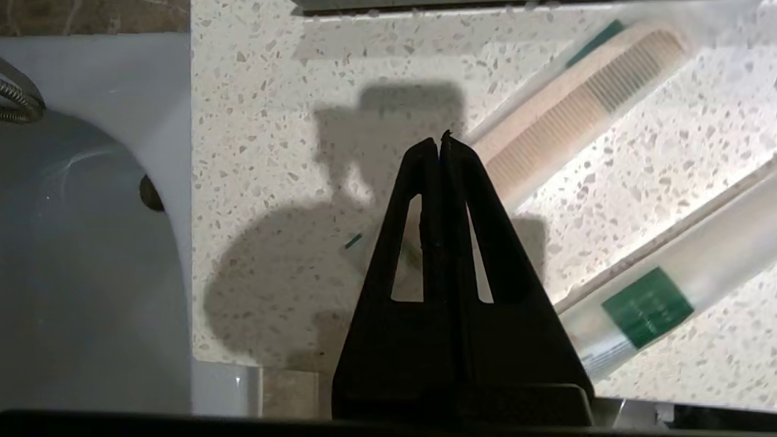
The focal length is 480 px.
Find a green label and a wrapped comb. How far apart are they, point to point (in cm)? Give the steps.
Green label: at (648, 308), depth ≈ 18.7 cm
Wrapped comb: at (575, 107), depth ≈ 19.9 cm
Offset in the image plane ≈ 8.4 cm
Depth offset = 19.9 - 18.7 = 1.2 cm
Distance = sqrt(offset in the image plane^2 + depth offset^2) = sqrt(8.4^2 + 1.2^2) = 8.5 cm
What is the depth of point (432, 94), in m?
0.212
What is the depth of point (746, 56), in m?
0.187
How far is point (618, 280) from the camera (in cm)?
19.2
